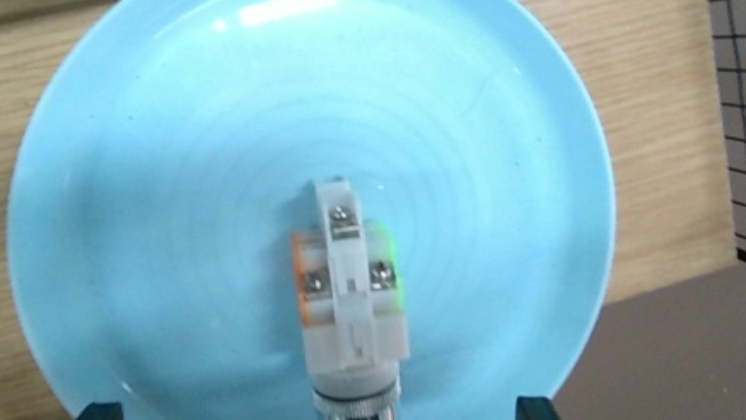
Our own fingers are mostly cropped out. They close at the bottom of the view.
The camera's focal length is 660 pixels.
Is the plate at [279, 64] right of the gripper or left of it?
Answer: left
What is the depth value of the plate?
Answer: 8.2 inches
